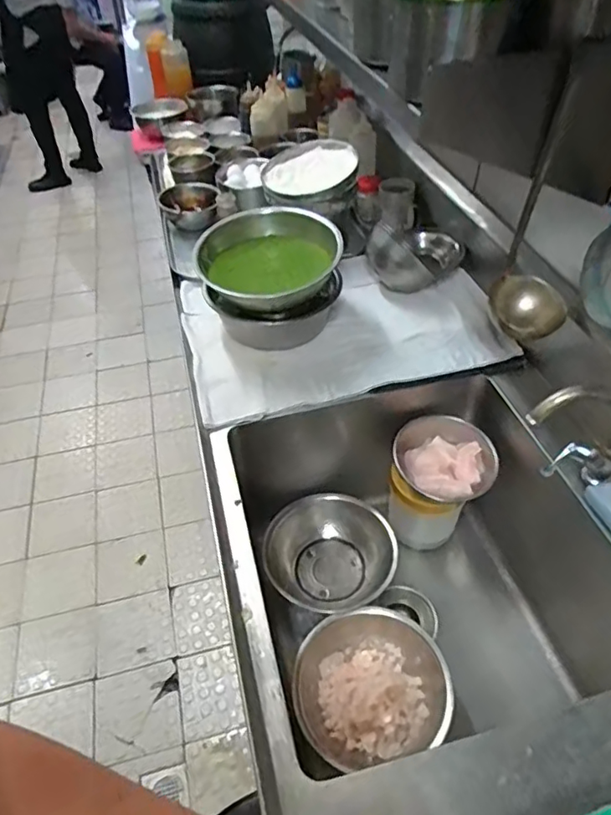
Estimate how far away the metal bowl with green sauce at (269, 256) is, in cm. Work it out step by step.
Edge pixels: (193, 255), (342, 255)
Actual size ≈ 27.5 cm
Apparent size = 342 − 193 = 149 px
Focal length ≈ 560 px
Distance = focal length × actual size ÷ apparent size = 560 × 27.5 ÷ 149 = 103.4 cm
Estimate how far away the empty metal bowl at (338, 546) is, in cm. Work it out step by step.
Edge pixels: (261, 554), (398, 554)
Actual size ≈ 25.9 cm
Apparent size = 398 − 261 = 137 px
Distance = focal length × actual size ÷ apparent size = 560 × 25.9 ÷ 137 = 105.9 cm
